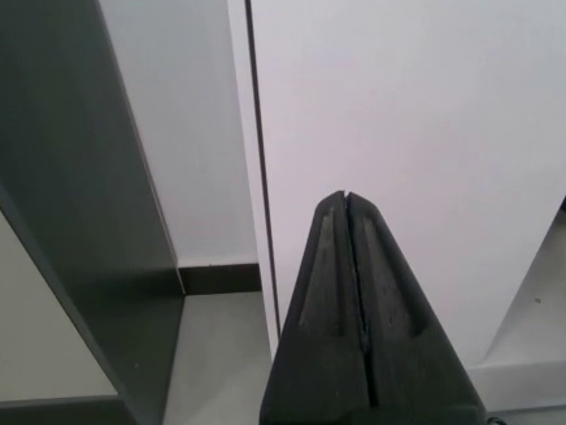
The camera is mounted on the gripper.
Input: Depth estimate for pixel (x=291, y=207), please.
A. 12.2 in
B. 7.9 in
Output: A.
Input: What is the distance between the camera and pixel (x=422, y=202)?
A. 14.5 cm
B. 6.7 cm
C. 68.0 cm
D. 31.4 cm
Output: D.
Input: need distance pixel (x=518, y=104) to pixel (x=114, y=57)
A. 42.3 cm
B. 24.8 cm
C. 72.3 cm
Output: A.
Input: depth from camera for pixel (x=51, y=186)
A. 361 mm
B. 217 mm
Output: A.
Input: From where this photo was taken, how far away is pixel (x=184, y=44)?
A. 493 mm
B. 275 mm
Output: A.
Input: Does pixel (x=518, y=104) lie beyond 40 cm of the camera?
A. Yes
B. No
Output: B.
